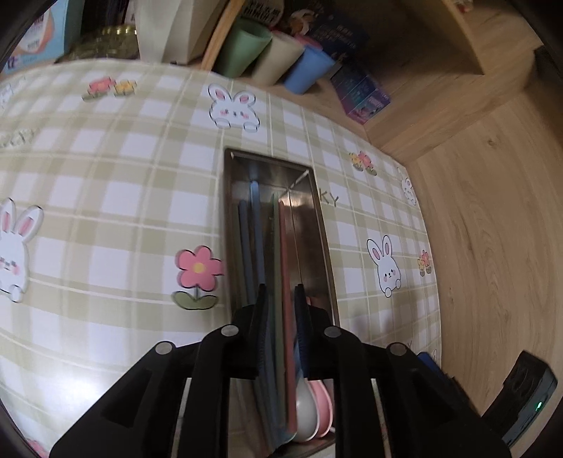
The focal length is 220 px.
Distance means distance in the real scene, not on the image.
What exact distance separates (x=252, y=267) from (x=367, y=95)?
0.48 metres

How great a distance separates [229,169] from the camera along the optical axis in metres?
0.17

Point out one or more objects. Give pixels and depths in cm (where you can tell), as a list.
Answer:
- long steel tray (326, 247): 19.4 cm
- wooden wall (493, 211)
- checked bunny tablecloth (123, 176): 15.5 cm

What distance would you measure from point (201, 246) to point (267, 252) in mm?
61

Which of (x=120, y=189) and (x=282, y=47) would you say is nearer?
(x=120, y=189)

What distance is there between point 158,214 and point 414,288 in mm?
406

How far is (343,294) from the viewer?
0.24 meters

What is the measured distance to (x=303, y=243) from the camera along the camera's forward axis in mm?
218

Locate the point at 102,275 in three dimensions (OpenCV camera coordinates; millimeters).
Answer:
(-138, 32, 125)

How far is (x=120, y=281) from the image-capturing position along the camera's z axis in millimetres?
132

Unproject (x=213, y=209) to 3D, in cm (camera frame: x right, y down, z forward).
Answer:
(-6.1, -2.3, 19.4)

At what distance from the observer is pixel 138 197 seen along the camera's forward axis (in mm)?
159

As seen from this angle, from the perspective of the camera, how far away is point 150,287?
0.471ft

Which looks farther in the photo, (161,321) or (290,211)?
(290,211)

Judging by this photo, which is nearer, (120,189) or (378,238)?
(120,189)

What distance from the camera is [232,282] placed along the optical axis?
0.14 meters

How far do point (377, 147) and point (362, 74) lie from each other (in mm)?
206

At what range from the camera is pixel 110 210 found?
0.466ft
